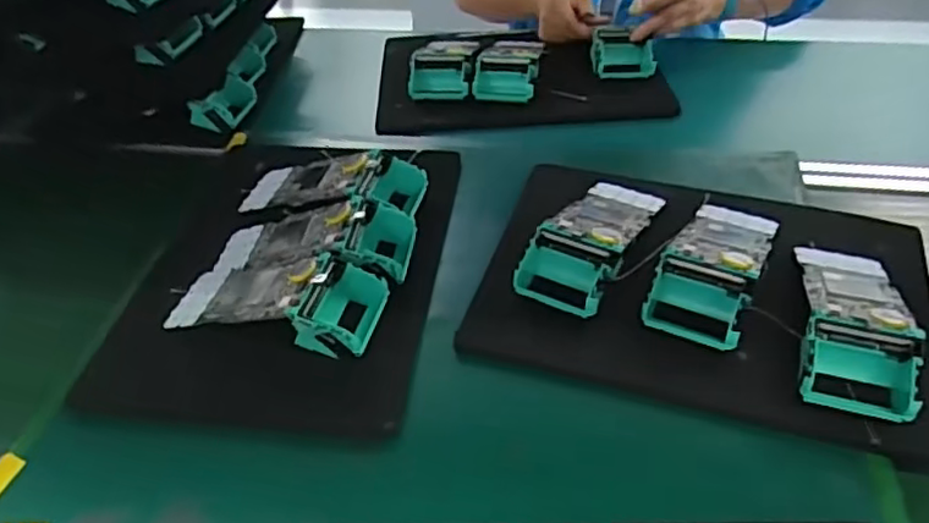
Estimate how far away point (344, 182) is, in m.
0.670
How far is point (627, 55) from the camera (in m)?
0.863
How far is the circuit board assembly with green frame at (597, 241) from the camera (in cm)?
61.8
